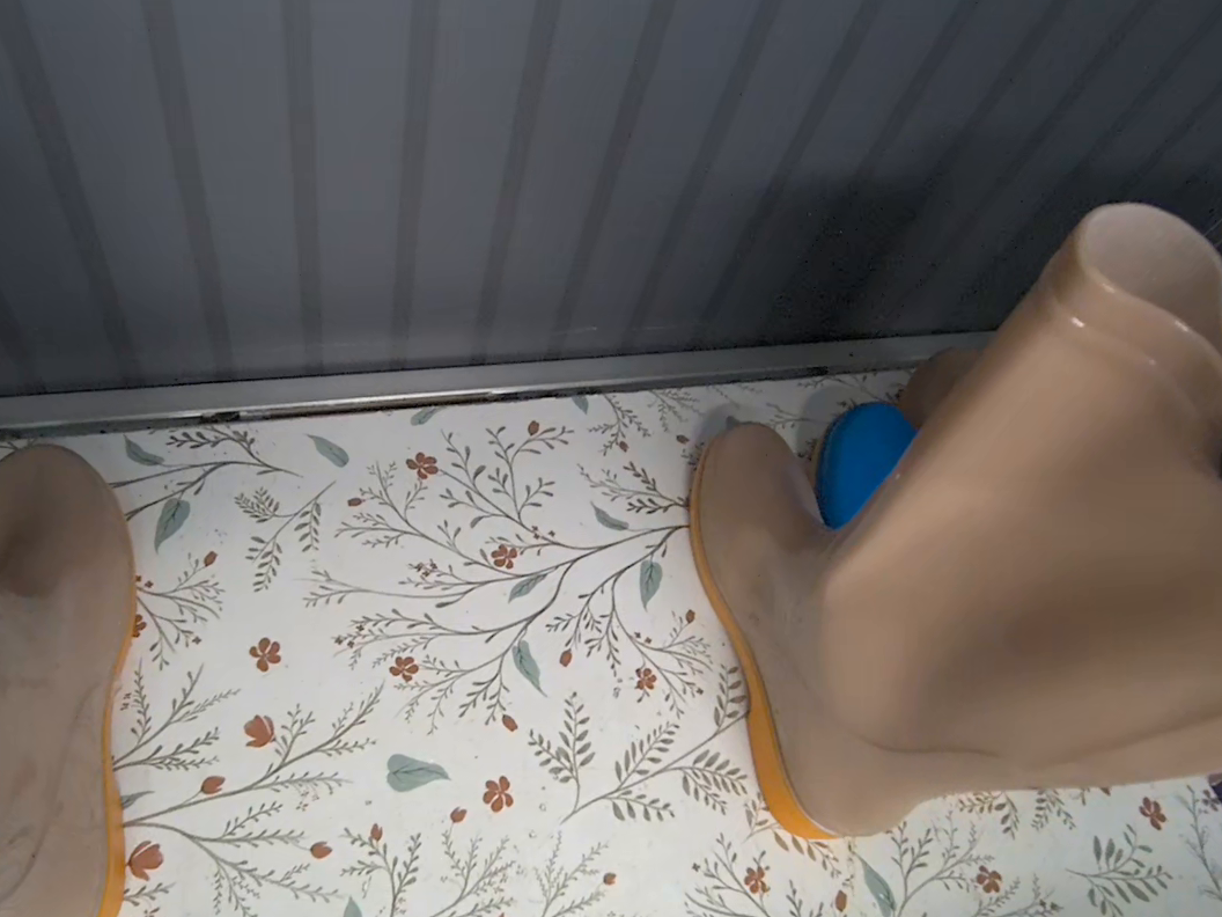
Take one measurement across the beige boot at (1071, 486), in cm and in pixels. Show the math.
Physical size ≈ 15.5 cm
Edge pixels: (1026, 300), (1142, 780)
Size in pixels = √((1142 - 1026)² + (780 - 300)²) = 494 px
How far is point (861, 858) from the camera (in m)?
0.424
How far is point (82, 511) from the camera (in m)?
0.383
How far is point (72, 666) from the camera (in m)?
0.328
